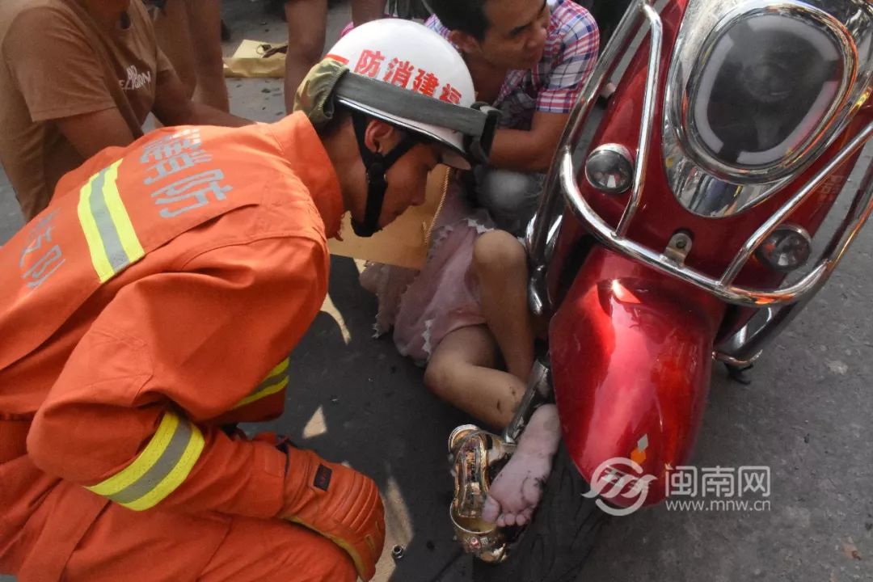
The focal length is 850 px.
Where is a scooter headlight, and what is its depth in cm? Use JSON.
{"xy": [764, 90], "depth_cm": 101.4}
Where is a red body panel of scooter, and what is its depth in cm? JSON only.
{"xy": [631, 365], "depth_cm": 104.8}
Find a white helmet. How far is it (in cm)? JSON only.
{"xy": [410, 73], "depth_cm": 125.7}
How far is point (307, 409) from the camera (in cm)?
169.9
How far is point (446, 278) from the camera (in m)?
1.707
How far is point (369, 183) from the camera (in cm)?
126.6
